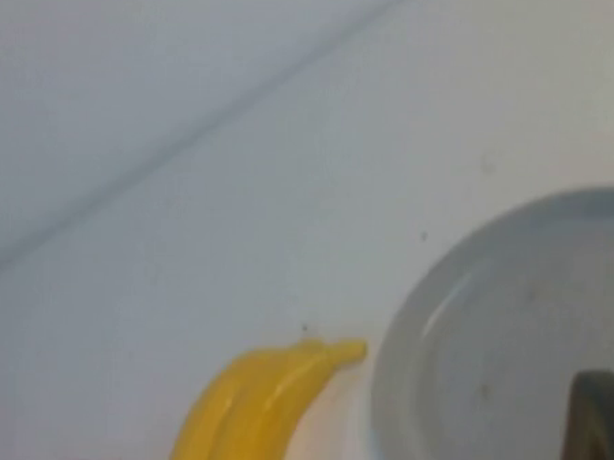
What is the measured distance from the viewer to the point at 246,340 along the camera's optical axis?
609 millimetres

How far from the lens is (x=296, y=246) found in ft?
2.16

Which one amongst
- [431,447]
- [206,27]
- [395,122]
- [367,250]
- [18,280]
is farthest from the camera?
[18,280]

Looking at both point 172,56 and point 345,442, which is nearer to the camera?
point 345,442

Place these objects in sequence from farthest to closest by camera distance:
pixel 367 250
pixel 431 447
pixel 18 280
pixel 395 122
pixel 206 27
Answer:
pixel 18 280, pixel 206 27, pixel 395 122, pixel 367 250, pixel 431 447

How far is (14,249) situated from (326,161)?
44.3cm

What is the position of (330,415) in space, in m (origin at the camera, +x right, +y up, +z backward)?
(0.014, -0.111, -0.488)

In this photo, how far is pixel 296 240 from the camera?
666 millimetres

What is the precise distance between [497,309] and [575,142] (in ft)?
0.41

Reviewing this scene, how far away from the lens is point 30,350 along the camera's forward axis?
87.1 cm

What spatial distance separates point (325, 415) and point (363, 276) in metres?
0.11

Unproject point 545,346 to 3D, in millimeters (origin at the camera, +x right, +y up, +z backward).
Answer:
(117, -57, -404)

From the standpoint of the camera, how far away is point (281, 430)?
18.82 inches

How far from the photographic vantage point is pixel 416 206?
57.7 centimetres

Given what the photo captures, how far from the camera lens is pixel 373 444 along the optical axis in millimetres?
447

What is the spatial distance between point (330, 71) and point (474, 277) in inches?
16.58

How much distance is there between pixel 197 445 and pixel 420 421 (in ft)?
0.47

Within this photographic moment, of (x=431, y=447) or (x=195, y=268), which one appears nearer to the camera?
(x=431, y=447)

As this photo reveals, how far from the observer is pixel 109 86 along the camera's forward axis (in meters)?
0.85

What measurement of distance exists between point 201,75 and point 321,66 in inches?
4.78

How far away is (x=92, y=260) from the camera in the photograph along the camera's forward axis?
3.001 feet

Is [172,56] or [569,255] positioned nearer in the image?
[569,255]

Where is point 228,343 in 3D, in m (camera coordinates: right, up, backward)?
(-0.059, -0.085, -0.614)
